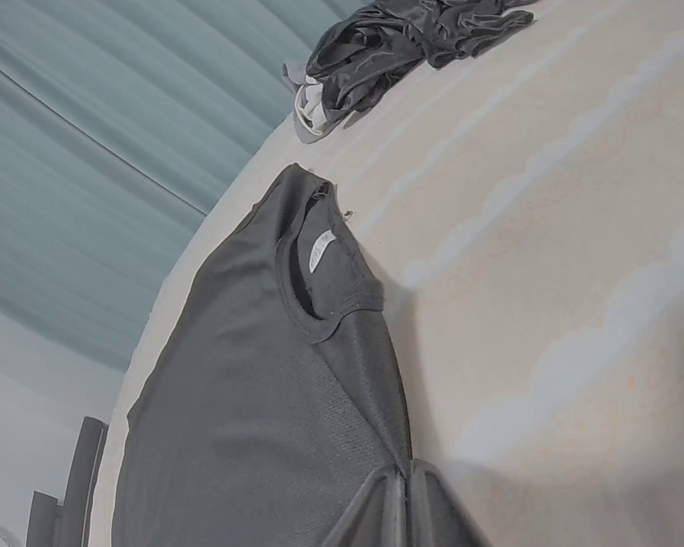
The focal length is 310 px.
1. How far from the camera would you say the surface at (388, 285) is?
The camera sees the surface at (388, 285) at a depth of 0.156 m.
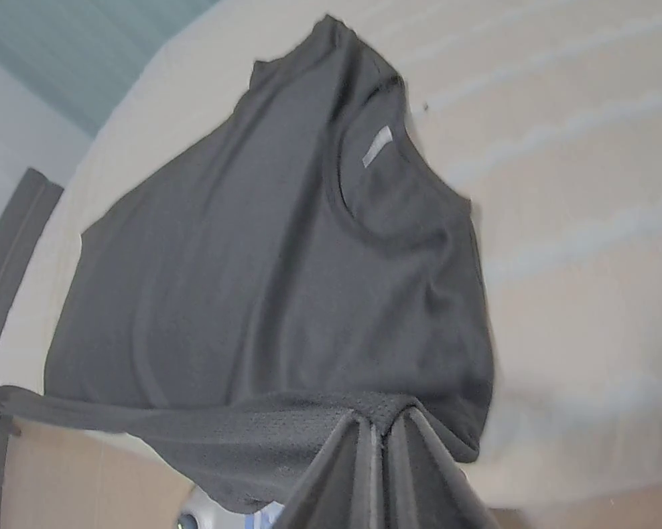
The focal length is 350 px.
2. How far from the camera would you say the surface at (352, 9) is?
The camera sees the surface at (352, 9) at a depth of 0.419 m.
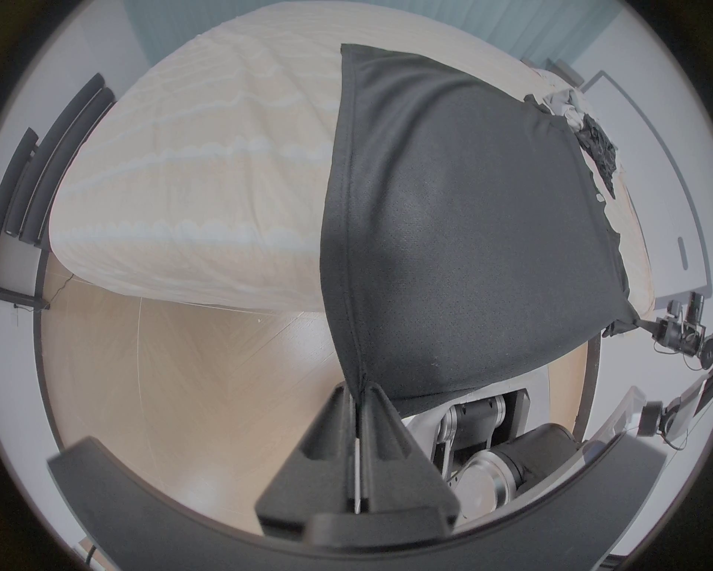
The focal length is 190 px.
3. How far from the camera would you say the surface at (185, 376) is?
The camera sees the surface at (185, 376) at a depth of 0.447 m.
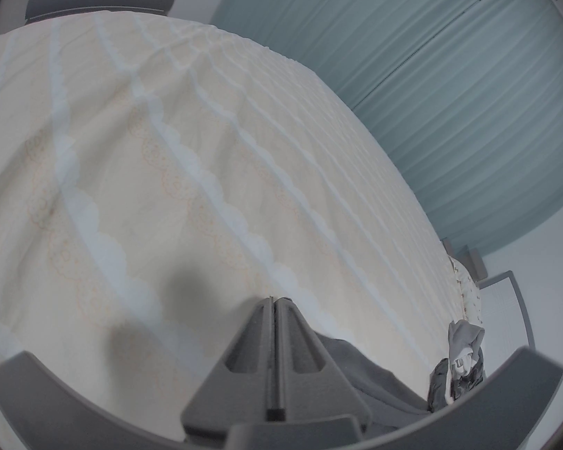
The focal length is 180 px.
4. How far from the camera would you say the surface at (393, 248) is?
The camera sees the surface at (393, 248) at a depth of 0.308 m.
